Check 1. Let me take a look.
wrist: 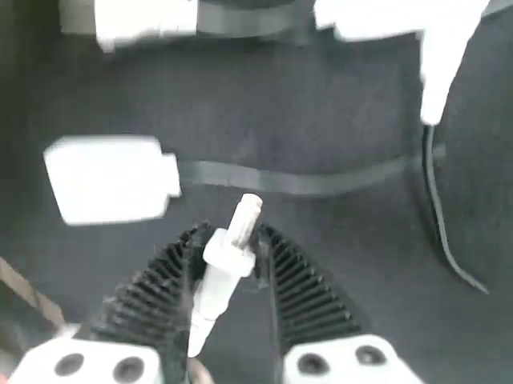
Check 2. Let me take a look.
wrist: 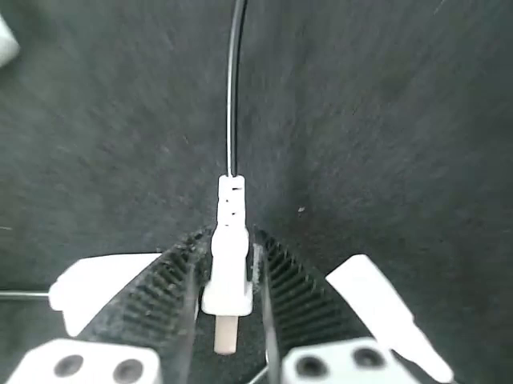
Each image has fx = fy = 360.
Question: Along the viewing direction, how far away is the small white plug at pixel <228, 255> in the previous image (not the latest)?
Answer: ~11.4 cm

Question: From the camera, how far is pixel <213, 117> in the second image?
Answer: ~13.6 cm

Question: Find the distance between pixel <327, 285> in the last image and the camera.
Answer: ~10.0 cm

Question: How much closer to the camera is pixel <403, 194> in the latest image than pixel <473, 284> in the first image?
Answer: 7.2 cm

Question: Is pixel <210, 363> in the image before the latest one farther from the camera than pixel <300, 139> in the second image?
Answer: yes

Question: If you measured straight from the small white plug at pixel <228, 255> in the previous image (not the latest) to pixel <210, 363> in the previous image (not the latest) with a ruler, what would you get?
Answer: ~16.6 cm

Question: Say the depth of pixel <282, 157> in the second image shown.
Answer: ~13.9 cm

